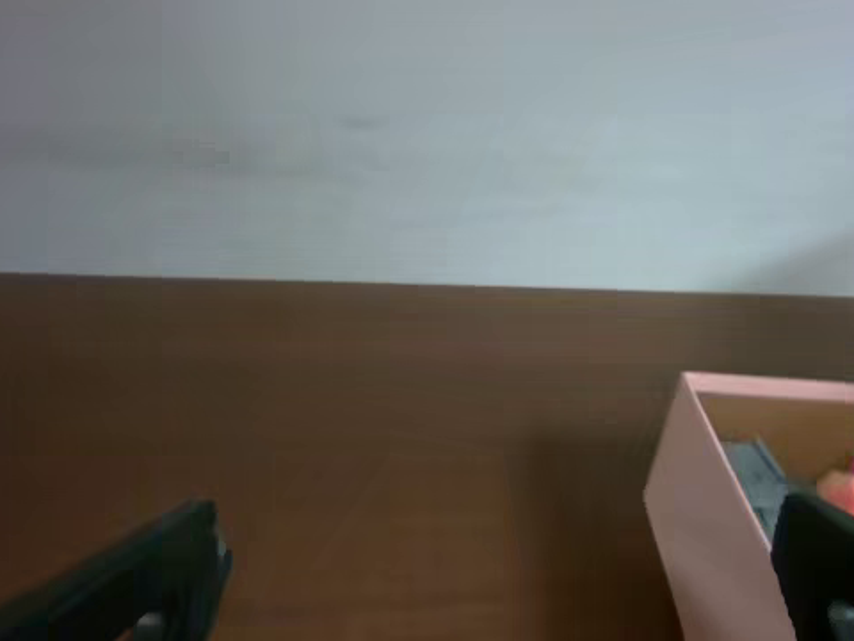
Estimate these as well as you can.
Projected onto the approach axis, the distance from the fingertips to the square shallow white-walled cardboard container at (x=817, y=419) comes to 218mm.
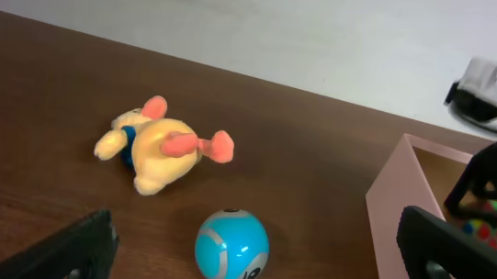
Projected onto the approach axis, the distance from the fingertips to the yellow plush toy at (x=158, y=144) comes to 167mm.
